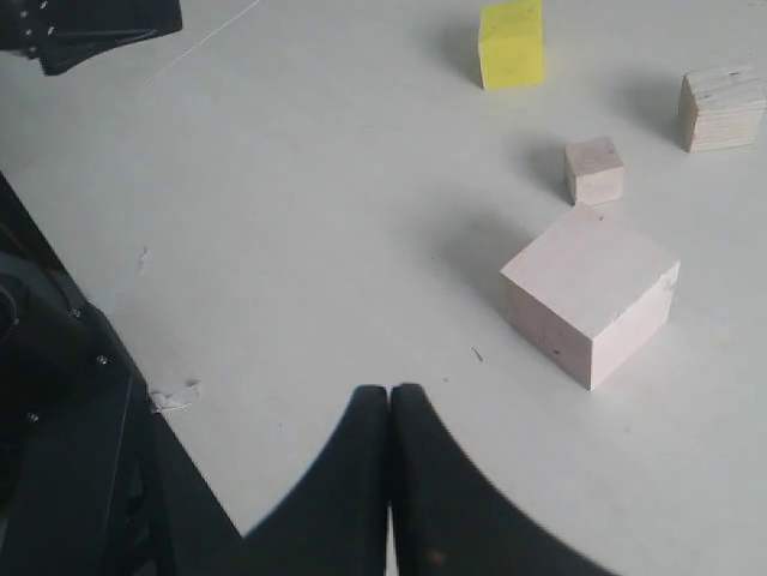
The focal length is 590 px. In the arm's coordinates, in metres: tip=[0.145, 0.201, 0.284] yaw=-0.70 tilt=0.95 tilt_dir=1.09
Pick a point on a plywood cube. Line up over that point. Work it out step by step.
Plywood cube: pixel (590, 287)
Where the gripper would land: (516, 571)
Offset right in the image ~ 0.069 m
Offset up in the image ~ 0.155 m
Image right, in the arm's axes = (cos(yaw), sin(yaw)) = (cos(-0.70), sin(-0.70)) = (0.765, -0.644)
Image up, in the arm's axes = (-sin(yaw), cos(yaw)) = (0.644, 0.765)
Move = offset right * image right + offset up * image up = 0.069 * (0.765, -0.644) + 0.155 * (0.644, 0.765) = (0.153, 0.074) m
New position = tip + move = (0.145, 0.201) + (0.153, 0.074) = (0.298, 0.275) m
Length of the move = sqrt(0.153**2 + 0.074**2) = 0.170 m
Lined up already (within 0.02 m)? 0.170 >= 0.02, so no
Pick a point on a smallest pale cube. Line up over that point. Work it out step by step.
Smallest pale cube: pixel (595, 168)
Where the gripper would land: (516, 571)
Offset right in the image ~ 0.097 m
Offset up in the image ~ 0.291 m
Image right, in the arm's axes = (cos(yaw), sin(yaw)) = (cos(-0.70), sin(-0.70)) = (0.765, -0.644)
Image up, in the arm's axes = (-sin(yaw), cos(yaw)) = (0.644, 0.765)
Move = offset right * image right + offset up * image up = 0.097 * (0.765, -0.644) + 0.291 * (0.644, 0.765) = (0.262, 0.160) m
New position = tip + move = (0.145, 0.201) + (0.262, 0.160) = (0.407, 0.361) m
Length of the move = sqrt(0.262**2 + 0.160**2) = 0.307 m
Lined up already (within 0.02 m)? 0.307 >= 0.02, so no
